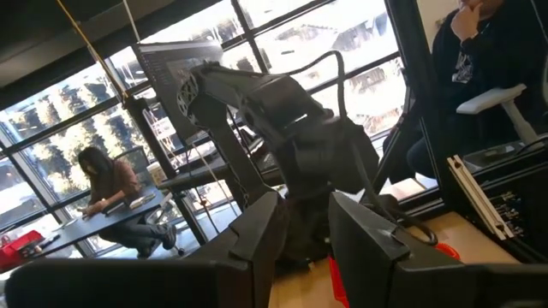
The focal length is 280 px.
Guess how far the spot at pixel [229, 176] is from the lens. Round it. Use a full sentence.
From the viewpoint of this photo, the spot at pixel [229, 176] is 107cm away.
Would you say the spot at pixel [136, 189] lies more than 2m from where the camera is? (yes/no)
yes
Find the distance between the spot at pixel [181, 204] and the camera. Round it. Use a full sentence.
Relative to the camera, the spot at pixel [181, 204] sits at a depth of 215cm.
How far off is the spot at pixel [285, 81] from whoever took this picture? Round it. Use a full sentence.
The camera is separated from the spot at pixel [285, 81] by 33cm.
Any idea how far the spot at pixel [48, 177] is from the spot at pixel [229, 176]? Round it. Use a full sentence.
Measured point to point, the spot at pixel [48, 177] and the spot at pixel [229, 176] are 322cm apart.
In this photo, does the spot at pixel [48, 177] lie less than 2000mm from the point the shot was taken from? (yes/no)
no
